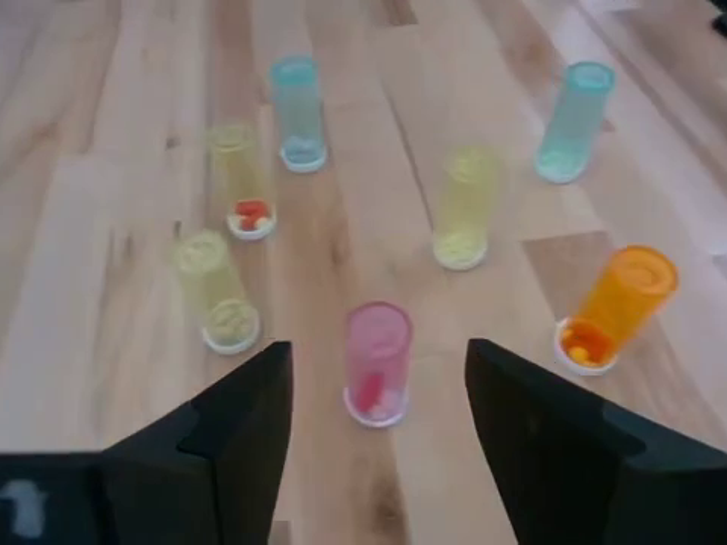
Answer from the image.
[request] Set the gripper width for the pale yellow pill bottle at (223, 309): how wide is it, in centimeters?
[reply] I'd put it at 2.2 centimeters.
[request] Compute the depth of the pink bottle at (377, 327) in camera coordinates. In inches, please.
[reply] Maybe 6.4 inches.
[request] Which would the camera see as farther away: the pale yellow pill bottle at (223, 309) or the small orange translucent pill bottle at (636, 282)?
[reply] The more distant is the pale yellow pill bottle.
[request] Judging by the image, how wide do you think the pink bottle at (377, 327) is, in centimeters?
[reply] Best guess: 2.1 centimeters.
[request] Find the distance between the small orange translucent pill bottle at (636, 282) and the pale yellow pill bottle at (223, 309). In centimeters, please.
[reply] About 15.7 centimeters, straight-line.
